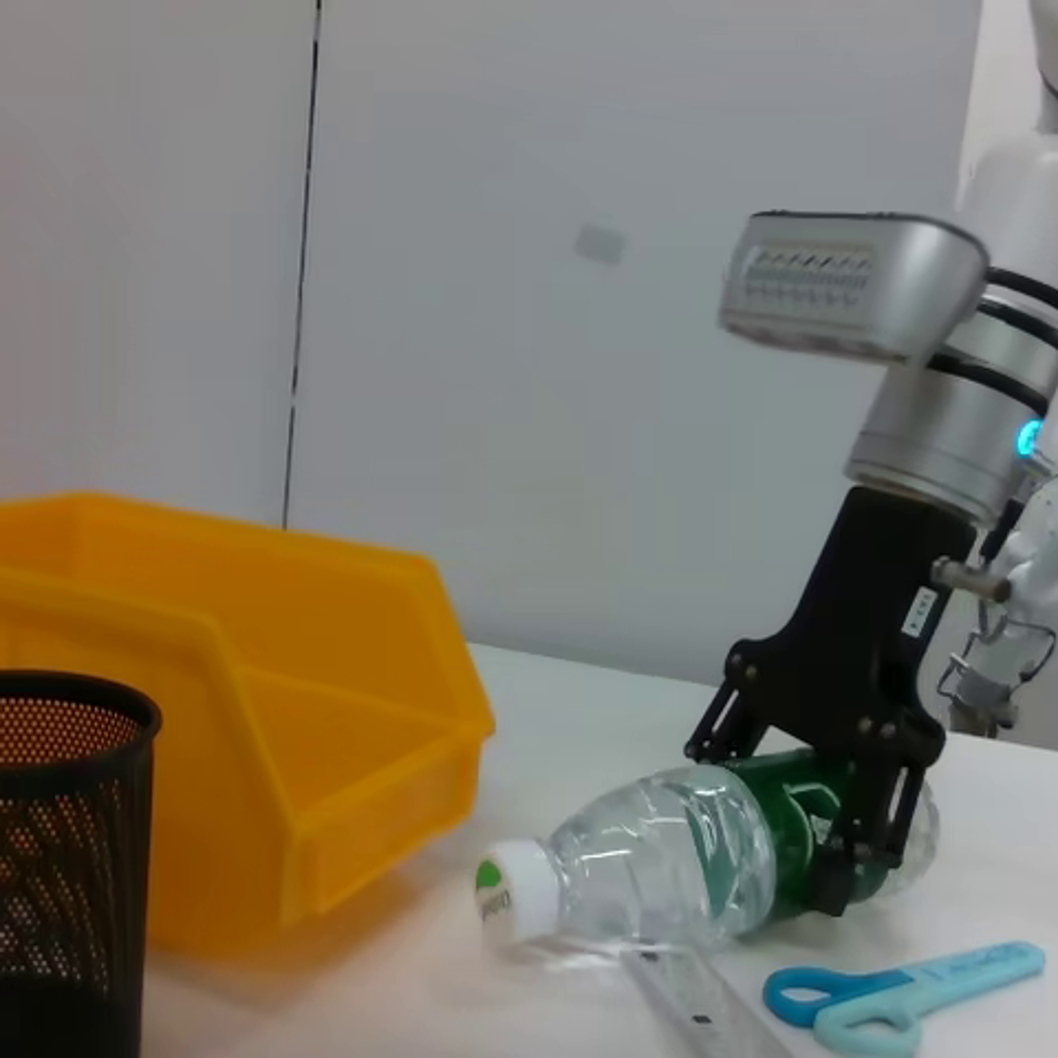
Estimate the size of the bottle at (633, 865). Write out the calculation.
Real span ~ 13.0 cm
Opposite edges: (474, 888), (824, 838)
Span in pixels = sqrt((824 - 474)**2 + (888 - 838)**2) = 354 px
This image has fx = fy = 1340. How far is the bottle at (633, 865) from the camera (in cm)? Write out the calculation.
Depth = focal length * real span / span in pixels = 1340 * 13.0 / 354 = 49.2 cm
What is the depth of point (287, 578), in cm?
54.9
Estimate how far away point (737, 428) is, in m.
0.832
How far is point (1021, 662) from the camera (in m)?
1.879
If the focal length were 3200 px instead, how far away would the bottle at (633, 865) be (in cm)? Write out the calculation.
Depth = focal length * real span / span in pixels = 3200 * 13.0 / 354 = 117.5 cm
